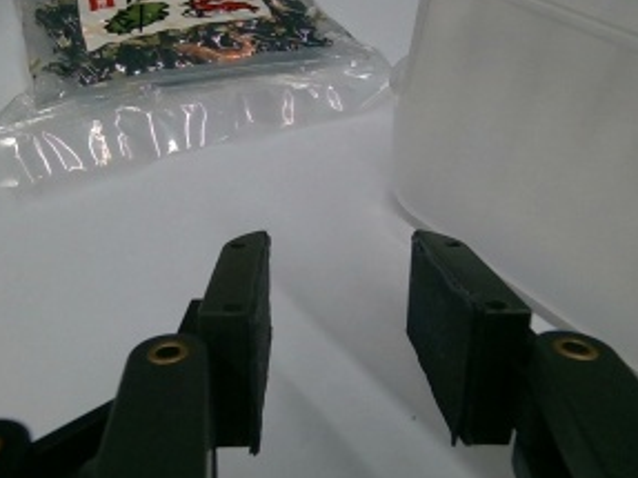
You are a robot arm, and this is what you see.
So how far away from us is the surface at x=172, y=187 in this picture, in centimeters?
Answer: Around 19.8 cm.
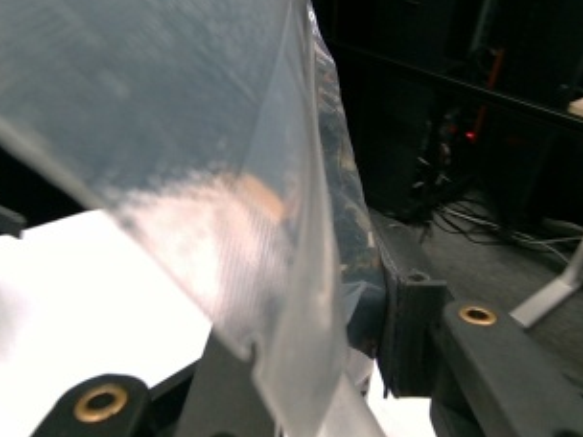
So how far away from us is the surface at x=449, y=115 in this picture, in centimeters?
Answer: Around 179.7 cm.
